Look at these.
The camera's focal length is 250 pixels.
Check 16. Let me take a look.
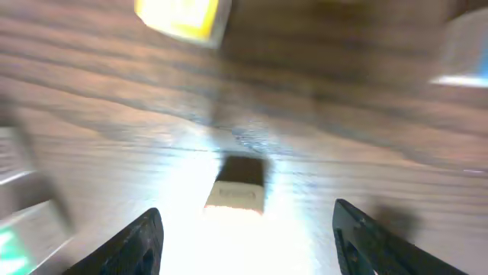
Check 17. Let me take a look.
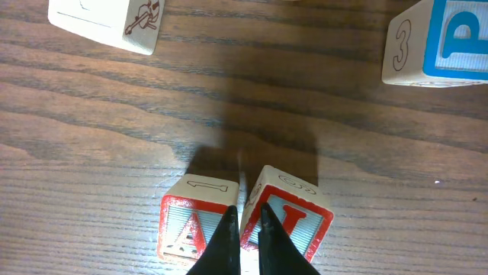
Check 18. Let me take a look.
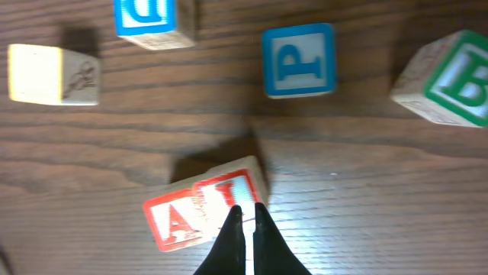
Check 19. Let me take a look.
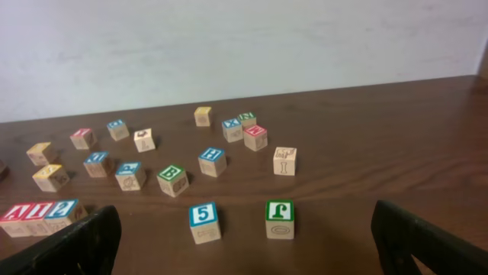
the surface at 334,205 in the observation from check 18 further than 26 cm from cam no
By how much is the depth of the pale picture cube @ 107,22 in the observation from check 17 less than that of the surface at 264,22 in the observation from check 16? 3.6 cm
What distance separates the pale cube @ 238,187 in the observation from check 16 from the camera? 14.0 cm
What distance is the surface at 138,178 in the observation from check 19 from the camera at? 36.3 cm
